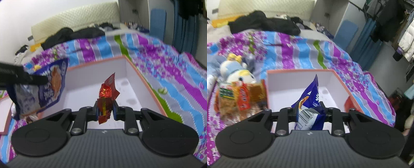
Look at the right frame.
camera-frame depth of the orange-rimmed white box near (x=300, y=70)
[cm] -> Roughly 40 cm.
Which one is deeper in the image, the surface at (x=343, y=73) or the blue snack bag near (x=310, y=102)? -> The surface at (x=343, y=73).
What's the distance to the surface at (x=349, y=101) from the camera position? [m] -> Roughly 0.37 m.
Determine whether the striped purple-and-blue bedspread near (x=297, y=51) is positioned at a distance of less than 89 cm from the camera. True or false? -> True.
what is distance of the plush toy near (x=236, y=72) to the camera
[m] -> Roughly 0.28 m.
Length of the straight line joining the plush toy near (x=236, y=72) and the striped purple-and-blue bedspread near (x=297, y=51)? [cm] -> Roughly 41 cm.
